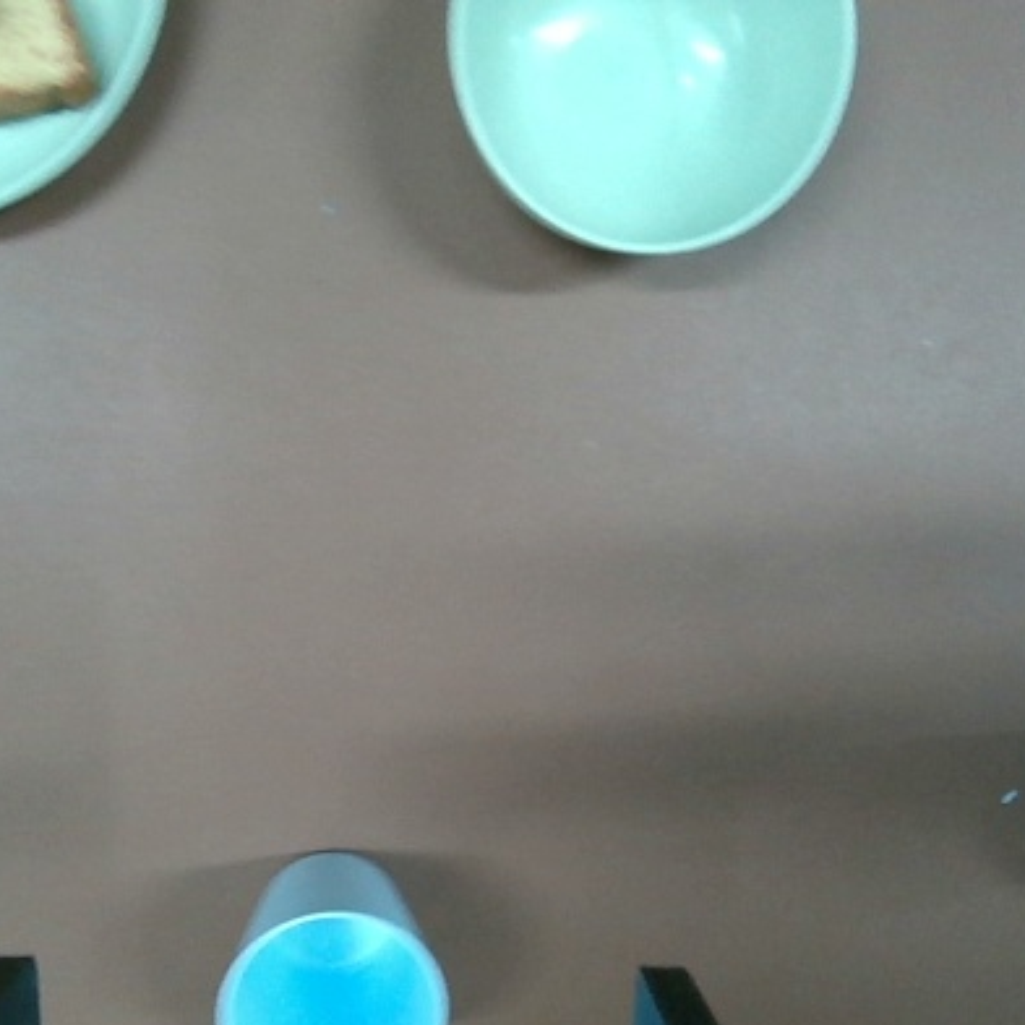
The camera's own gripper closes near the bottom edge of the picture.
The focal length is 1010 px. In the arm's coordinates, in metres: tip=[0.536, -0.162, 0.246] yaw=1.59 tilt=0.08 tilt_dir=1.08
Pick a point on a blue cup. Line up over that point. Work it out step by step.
Blue cup: at (332, 992)
Spot straight below the gripper: (331, 710)
Gap right in the picture ≈ -0.002 m
Gap up in the picture ≈ -0.110 m
Picture right, in the arm's axes = (cos(yaw), sin(yaw)) = (cos(1.59), sin(1.59)) = (-0.019, 1.000)
Picture up, in the arm's axes = (-sin(yaw), cos(yaw)) = (-1.000, -0.019)
Move = gap right · picture right + gap up · picture up = -0.002 · (-0.019, 1.000) + (-0.110) · (-1.000, -0.019) = (0.110, 0.000) m
Target = tip + move = (0.536, -0.162) + (0.110, 0.000) = (0.646, -0.162) m
Distance to move = √(0.110² + 0.000²) = 0.110 m
Lined up to begin with (within 0.02 m)? 0.110 ≥ 0.02, so no
